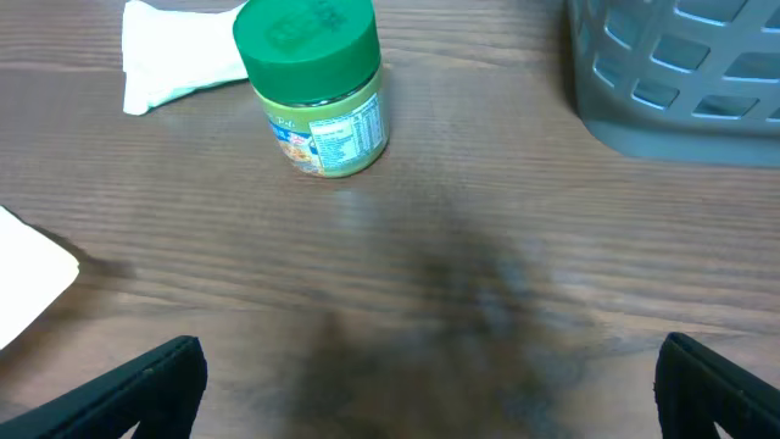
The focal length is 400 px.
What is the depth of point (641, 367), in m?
0.171
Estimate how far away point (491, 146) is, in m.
0.241
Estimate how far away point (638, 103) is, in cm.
18.9
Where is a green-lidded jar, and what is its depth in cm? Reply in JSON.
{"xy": [307, 42], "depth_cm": 17.5}
